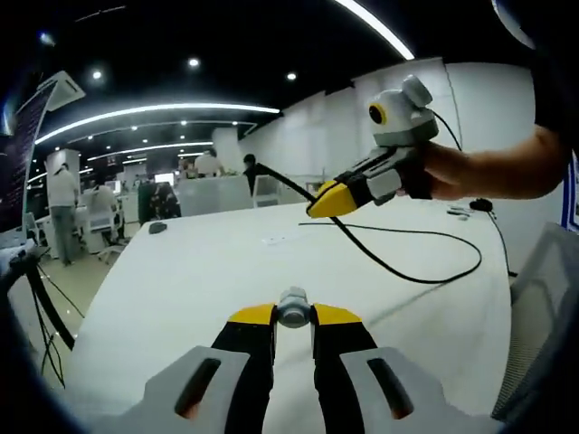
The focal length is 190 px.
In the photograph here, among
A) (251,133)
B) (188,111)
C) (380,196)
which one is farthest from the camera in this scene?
(251,133)

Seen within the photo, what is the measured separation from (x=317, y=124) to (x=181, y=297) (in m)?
4.055

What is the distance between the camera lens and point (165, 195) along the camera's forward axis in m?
2.082

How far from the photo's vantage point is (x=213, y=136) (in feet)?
17.388

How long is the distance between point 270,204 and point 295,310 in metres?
2.974

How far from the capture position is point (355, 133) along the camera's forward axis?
2937 mm

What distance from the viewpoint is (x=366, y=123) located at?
2.696m

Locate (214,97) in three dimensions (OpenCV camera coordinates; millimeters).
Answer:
(-1746, -2752, 3408)

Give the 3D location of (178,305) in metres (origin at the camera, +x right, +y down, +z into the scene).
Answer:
(-0.184, 0.137, 0.247)

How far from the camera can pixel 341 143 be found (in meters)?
3.255

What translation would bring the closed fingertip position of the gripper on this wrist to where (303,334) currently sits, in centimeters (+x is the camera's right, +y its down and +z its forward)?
(1.0, 8.4, 9.1)

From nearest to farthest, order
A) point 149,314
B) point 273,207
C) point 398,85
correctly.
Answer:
point 149,314 → point 273,207 → point 398,85

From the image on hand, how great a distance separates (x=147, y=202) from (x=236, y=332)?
2.714m

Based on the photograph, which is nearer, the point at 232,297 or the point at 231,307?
the point at 231,307

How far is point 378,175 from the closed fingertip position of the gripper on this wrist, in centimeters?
13.4

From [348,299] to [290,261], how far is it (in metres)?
0.177

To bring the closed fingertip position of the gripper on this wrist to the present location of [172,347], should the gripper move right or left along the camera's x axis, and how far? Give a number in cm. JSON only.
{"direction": "left", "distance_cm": 15.0}

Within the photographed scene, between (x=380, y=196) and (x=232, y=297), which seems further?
(x=232, y=297)

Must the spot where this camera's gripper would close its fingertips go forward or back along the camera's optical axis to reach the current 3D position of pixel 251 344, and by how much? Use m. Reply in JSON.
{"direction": "back", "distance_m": 0.050}

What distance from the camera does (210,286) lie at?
31.5cm

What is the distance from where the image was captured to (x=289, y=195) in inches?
149.20

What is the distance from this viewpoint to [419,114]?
0.142 metres

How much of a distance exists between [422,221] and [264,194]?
246.0 centimetres

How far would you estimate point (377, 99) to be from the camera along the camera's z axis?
0.163m

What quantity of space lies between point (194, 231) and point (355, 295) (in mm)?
628

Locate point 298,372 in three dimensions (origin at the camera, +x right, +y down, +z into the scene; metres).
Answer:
(0.006, 0.155, 0.149)

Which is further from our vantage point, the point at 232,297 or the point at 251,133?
the point at 251,133
